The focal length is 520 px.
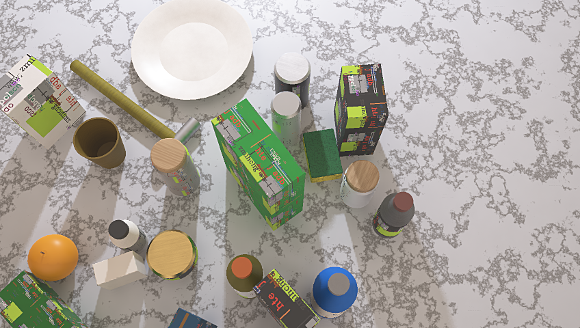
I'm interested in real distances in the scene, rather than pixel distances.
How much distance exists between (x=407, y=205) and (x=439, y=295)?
20.6cm

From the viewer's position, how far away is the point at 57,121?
3.185 feet

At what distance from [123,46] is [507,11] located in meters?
0.819

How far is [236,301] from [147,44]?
1.805 feet

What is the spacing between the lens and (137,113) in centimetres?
99.9

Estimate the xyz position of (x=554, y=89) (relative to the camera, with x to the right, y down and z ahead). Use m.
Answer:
(0.533, -0.150, 1.046)

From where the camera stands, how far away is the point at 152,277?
914mm

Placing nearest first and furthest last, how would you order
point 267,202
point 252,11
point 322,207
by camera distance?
point 267,202, point 322,207, point 252,11

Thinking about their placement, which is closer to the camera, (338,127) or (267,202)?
(267,202)

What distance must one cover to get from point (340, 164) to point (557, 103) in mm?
466

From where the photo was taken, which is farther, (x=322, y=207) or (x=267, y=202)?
(x=322, y=207)

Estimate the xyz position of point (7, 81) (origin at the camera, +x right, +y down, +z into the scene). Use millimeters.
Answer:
(-477, -139, 876)

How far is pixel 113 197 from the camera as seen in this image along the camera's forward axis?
0.965m

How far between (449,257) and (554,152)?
30.3cm

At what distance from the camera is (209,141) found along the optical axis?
3.299 feet

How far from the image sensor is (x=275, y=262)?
36.32 inches

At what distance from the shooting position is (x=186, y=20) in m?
1.097

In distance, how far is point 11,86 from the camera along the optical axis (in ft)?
2.864

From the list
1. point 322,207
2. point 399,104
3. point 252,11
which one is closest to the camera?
point 322,207

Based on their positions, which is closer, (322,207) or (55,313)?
(55,313)

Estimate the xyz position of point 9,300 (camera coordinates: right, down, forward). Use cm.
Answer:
(-45.3, 22.0, 83.7)

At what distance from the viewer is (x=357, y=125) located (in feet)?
2.828

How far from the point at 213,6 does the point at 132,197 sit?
1.430ft
